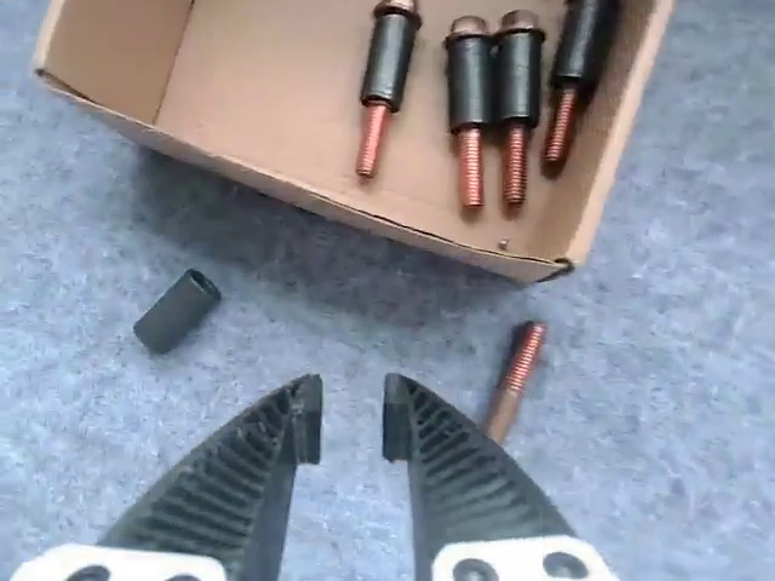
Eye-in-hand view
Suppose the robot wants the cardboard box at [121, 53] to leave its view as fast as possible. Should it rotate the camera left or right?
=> right
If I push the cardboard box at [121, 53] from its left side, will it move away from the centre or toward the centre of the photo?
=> toward the centre
